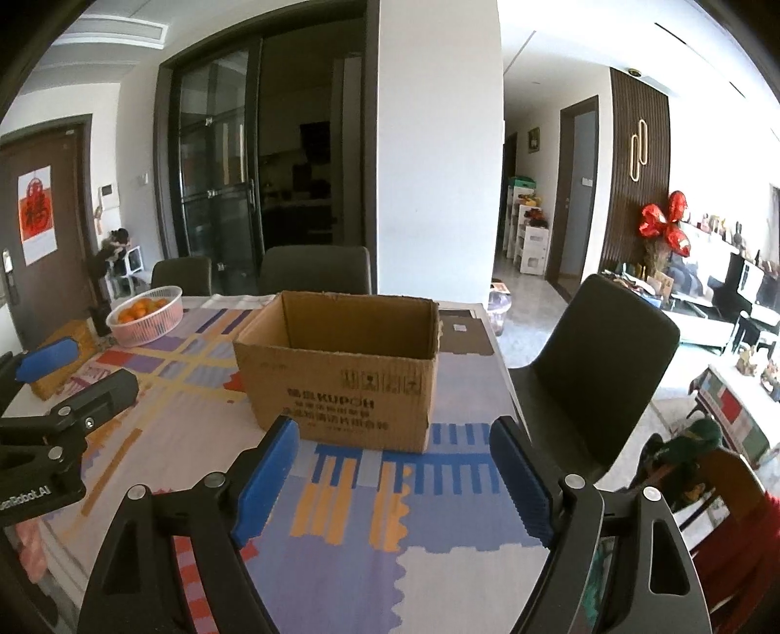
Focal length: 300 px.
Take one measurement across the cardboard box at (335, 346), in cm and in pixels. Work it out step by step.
Actual size ≈ 20.3 cm
Opposite edges: (330, 442), (339, 294)
Size in the image = sqrt((339 - 330)^2 + (442 - 294)^2) = 148 px
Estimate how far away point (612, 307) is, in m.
0.603
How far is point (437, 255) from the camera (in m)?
1.452
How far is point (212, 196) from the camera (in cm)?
150.8
